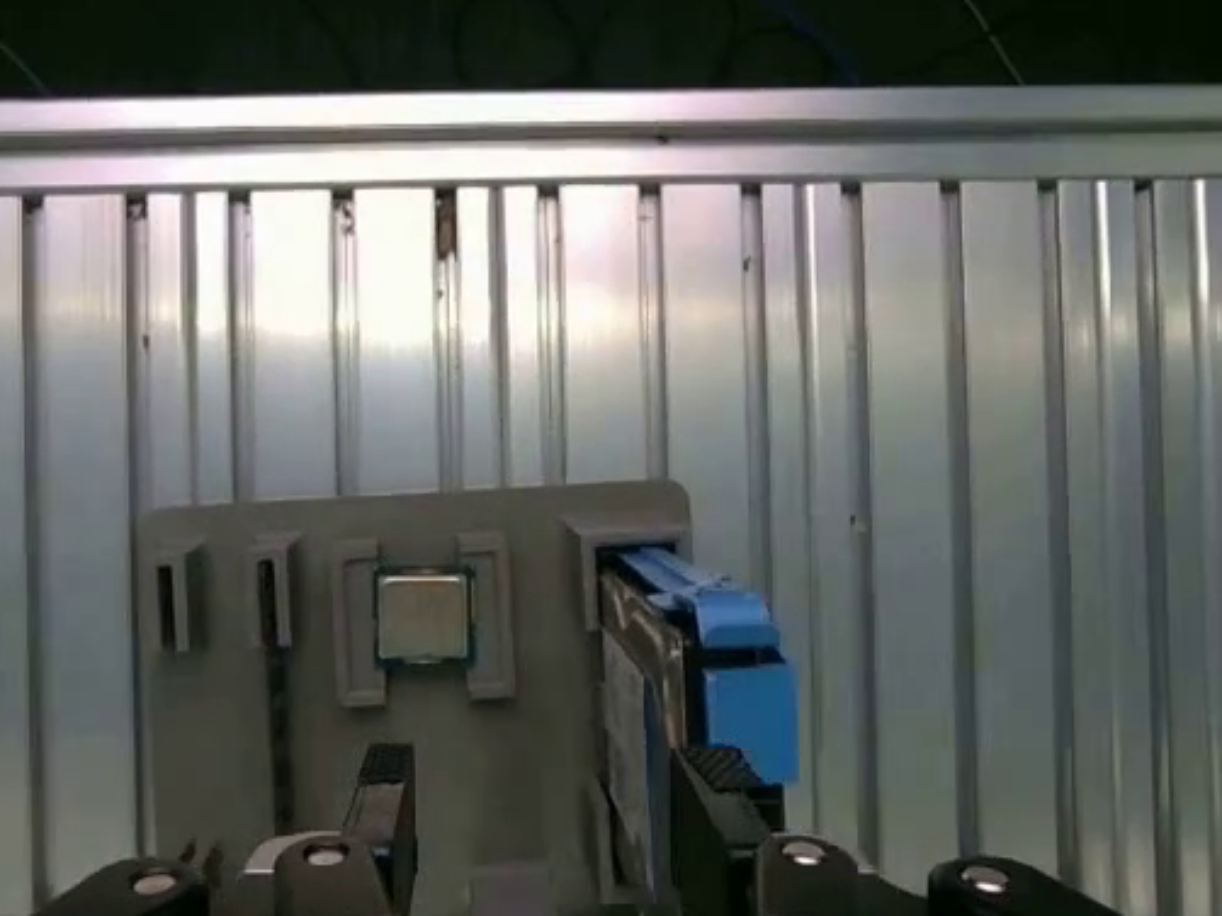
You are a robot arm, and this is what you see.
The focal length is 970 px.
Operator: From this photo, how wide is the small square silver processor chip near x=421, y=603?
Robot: approx. 33 mm
